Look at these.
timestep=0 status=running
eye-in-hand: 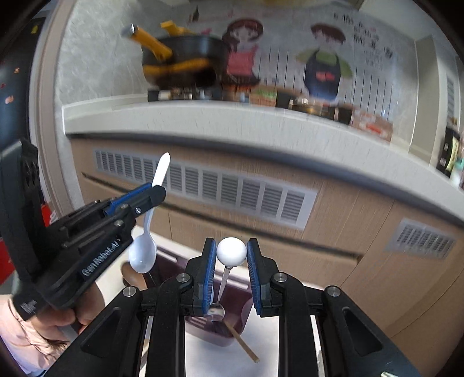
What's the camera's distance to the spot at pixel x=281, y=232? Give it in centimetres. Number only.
31.6
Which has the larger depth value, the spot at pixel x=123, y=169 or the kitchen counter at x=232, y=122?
spot at pixel x=123, y=169
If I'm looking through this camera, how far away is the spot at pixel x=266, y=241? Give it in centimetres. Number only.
34.4
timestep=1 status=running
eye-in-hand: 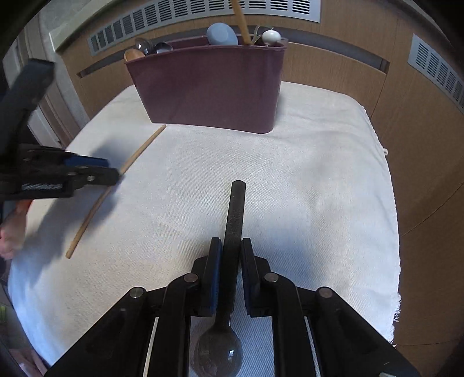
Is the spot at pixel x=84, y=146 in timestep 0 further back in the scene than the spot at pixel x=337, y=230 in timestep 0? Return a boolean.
true
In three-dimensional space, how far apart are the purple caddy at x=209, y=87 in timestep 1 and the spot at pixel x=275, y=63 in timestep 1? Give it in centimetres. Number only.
7.4
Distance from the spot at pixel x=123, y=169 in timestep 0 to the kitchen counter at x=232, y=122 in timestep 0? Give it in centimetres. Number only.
31.4
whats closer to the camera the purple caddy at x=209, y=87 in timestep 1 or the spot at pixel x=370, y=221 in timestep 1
spot at pixel x=370, y=221 in timestep 1
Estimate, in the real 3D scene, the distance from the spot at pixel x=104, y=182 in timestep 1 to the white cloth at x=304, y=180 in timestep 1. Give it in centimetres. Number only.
19.4
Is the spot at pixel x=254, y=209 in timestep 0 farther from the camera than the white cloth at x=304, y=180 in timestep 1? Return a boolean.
true
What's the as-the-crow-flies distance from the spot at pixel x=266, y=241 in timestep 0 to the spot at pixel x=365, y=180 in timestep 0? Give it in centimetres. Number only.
21.8
